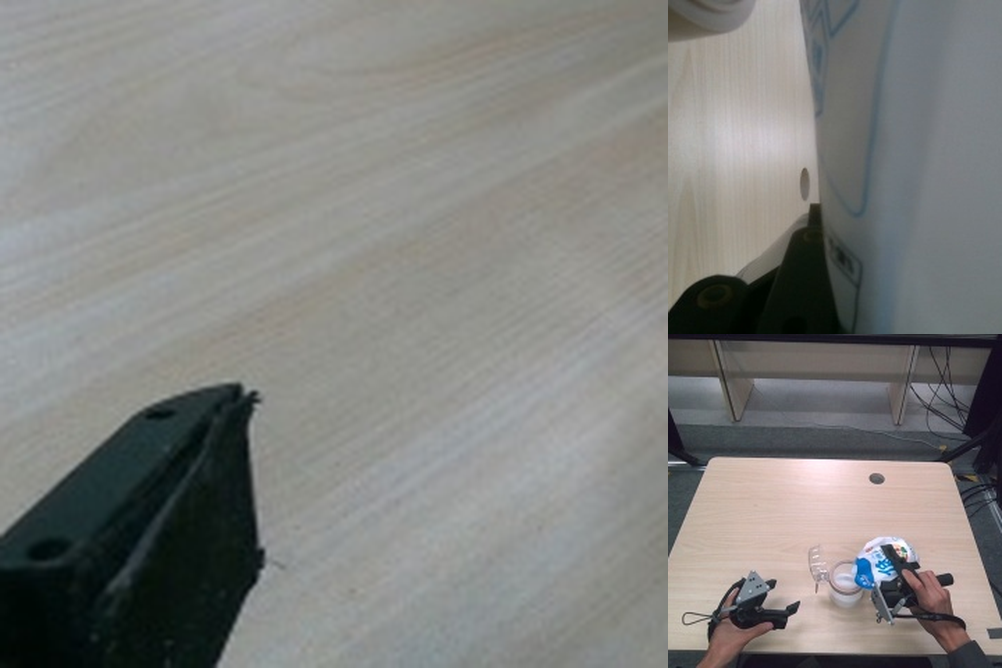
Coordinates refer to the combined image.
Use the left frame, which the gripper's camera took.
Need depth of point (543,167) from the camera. 0.206 m
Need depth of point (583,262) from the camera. 0.184 m
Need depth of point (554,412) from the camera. 0.159 m
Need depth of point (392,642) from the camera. 0.132 m
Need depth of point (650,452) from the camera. 0.152 m
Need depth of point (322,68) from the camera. 0.233 m
